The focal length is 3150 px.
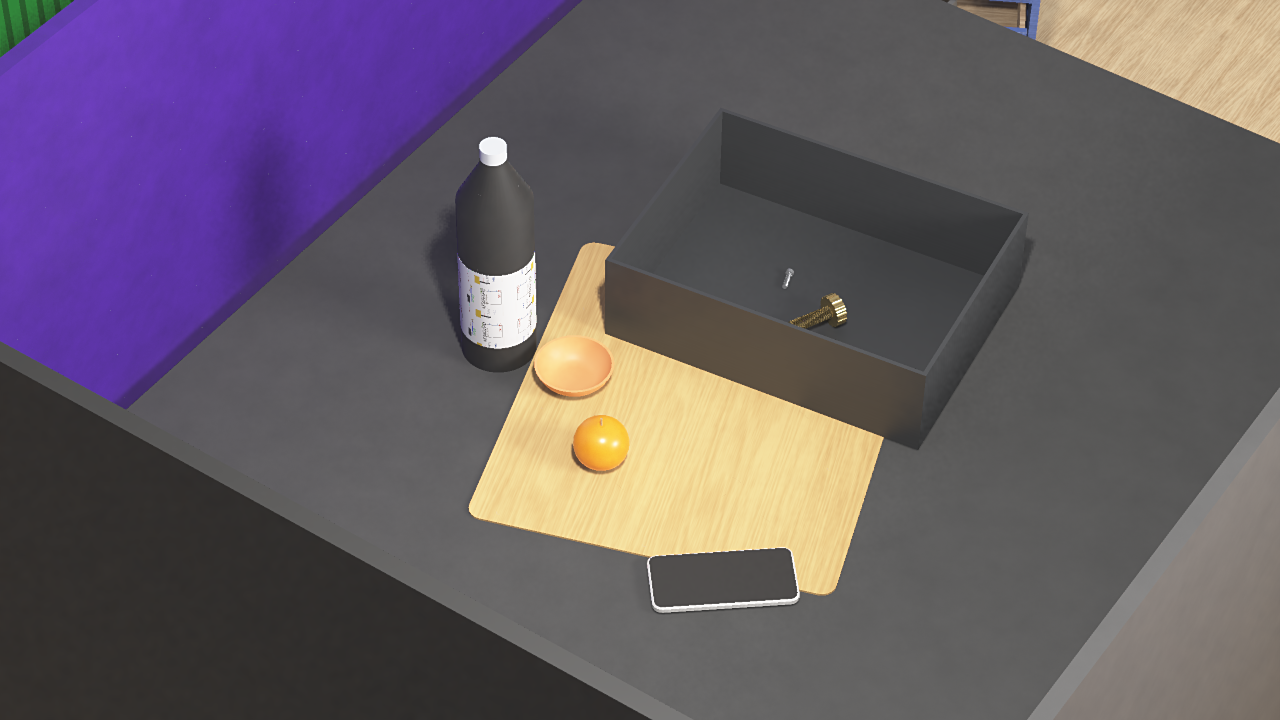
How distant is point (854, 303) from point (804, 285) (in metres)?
0.065

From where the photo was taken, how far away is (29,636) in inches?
128.82

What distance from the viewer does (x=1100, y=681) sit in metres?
3.063

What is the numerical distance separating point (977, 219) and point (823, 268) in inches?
7.72

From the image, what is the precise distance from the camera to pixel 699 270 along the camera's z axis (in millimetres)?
3761

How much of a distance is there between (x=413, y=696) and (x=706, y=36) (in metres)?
1.433

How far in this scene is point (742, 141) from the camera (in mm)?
3803

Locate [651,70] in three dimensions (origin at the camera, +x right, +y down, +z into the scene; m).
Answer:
(0.015, -0.371, 4.027)

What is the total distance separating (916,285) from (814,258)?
0.128m

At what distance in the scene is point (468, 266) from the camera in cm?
354.1

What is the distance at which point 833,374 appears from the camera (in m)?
3.547

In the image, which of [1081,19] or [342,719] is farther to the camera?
[1081,19]

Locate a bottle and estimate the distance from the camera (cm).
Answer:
(496, 263), 352.1 cm

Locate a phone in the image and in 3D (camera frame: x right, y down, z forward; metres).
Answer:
(722, 580), at (0.089, 0.239, 3.413)

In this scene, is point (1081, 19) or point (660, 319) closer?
point (660, 319)

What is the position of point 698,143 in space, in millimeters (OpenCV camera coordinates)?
(70, -258, 3746)

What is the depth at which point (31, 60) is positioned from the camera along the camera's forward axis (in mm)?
3214

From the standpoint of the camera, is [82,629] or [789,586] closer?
[82,629]

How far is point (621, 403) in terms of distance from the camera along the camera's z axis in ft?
11.841
